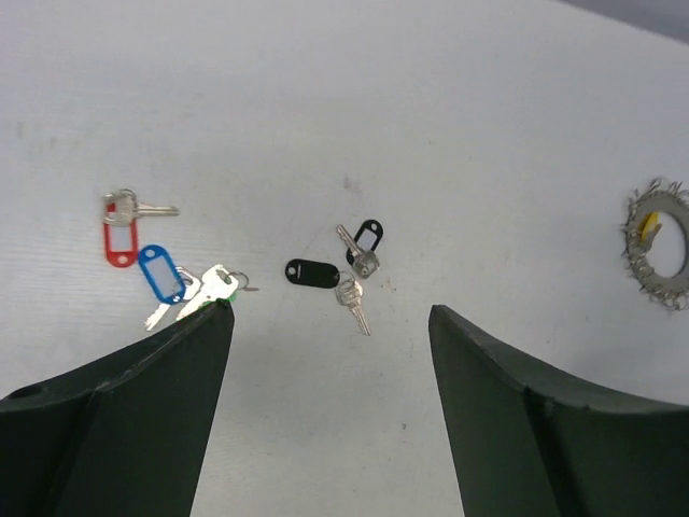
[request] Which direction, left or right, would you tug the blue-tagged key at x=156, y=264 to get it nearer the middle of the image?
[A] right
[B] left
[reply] [A] right
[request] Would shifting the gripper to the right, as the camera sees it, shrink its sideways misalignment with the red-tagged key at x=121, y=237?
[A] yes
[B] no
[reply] [B] no
